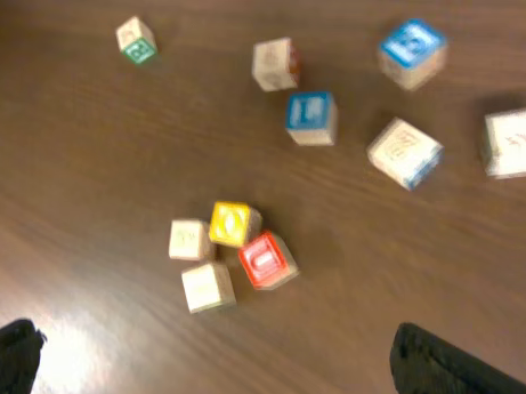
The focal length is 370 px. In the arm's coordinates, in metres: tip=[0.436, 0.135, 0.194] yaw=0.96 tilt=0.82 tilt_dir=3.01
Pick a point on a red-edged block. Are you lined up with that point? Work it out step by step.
Red-edged block: at (268, 263)
Spot straight below the gripper: (340, 321)
Gap right in the picture ≈ -0.044 m
Gap up in the picture ≈ 0.041 m
Picture right, in the arm's axes = (cos(yaw), sin(yaw)) = (cos(0.96), sin(0.96)) = (0.574, 0.819)
Picture up, in the arm's axes = (-sin(yaw), cos(yaw)) = (-0.819, 0.574)
Move = gap right × picture right + gap up × picture up = -0.044 × (0.574, 0.819) + 0.041 × (-0.819, 0.574) = (-0.059, -0.013) m
New position = tip + move = (0.436, 0.135) + (-0.059, -0.013) = (0.377, 0.122) m
Distance to move = √((-0.059)² + (-0.013)²) = 0.060 m
Lined up (within 0.02 m)? 0.060 ≥ 0.02, so no
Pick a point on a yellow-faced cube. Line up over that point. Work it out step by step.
Yellow-faced cube: at (235, 218)
Spot straight below the gripper: (340, 321)
Gap right in the picture ≈ -0.069 m
Gap up in the picture ≈ 0.078 m
Picture right, in the arm's axes = (cos(yaw), sin(yaw)) = (cos(0.96), sin(0.96)) = (0.574, 0.819)
Picture up, in the arm's axes = (-sin(yaw), cos(yaw)) = (-0.819, 0.574)
Move = gap right × picture right + gap up × picture up = -0.069 × (0.574, 0.819) + 0.078 × (-0.819, 0.574) = (-0.103, -0.012) m
New position = tip + move = (0.436, 0.135) + (-0.103, -0.012) = (0.333, 0.123) m
Distance to move = √((-0.103)² + (-0.012)²) = 0.104 m
Lined up before moving (within 0.02 m)? 0.104 ≥ 0.02, so no
